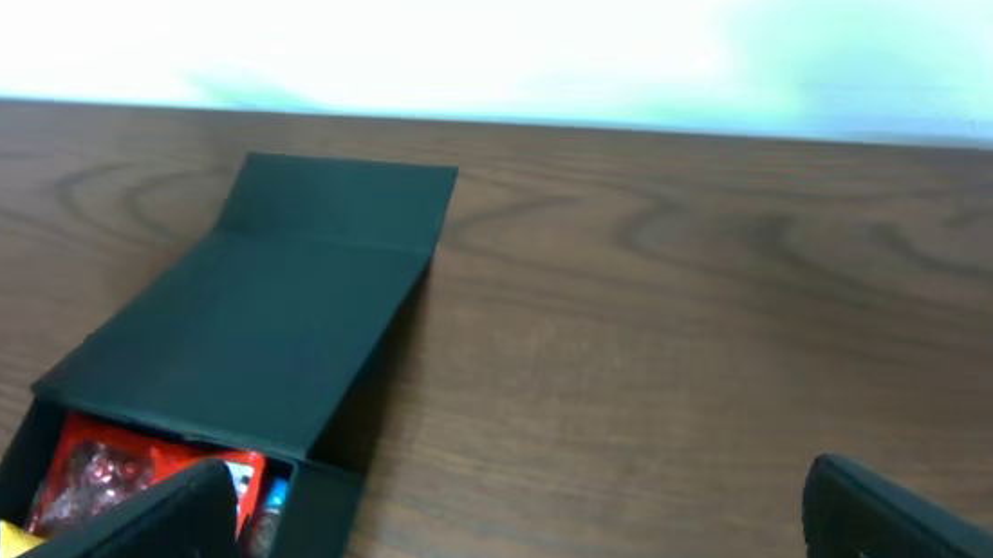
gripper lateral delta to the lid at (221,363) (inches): 7.3 to the left
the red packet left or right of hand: left
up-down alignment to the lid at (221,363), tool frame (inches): 4.9 down
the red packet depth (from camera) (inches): 14.2
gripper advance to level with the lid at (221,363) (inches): 9.5
